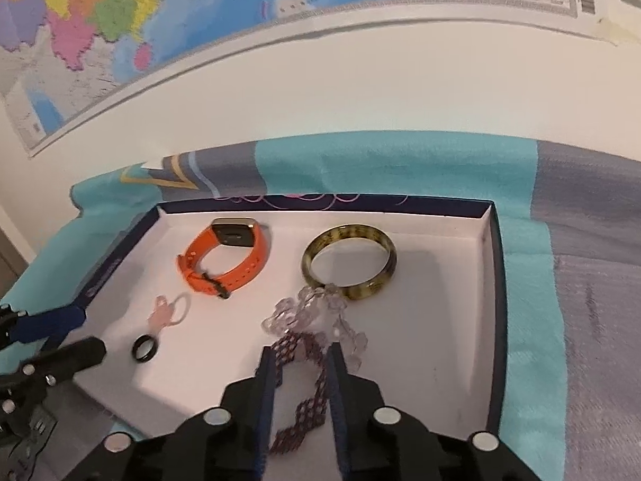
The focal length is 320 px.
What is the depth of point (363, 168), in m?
0.262
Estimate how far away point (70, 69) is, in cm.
30.6
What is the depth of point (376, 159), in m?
0.252
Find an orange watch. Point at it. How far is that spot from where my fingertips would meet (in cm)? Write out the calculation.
Where the fingertips would meet: at (301, 364), depth ~ 12.9 cm
Orange watch: at (224, 231), depth ~ 24.7 cm
Forward = object depth - fingertip depth = 24.7 - 12.9 = 11.8 cm
Right of the fingertips ~ -5.9 cm
Down from the fingertips ~ -7.1 cm
Total distance = sqrt(forward**2 + right**2 + down**2) = sqrt(11.8**2 + (-5.9)**2 + (-7.1)**2) = 15.0 cm
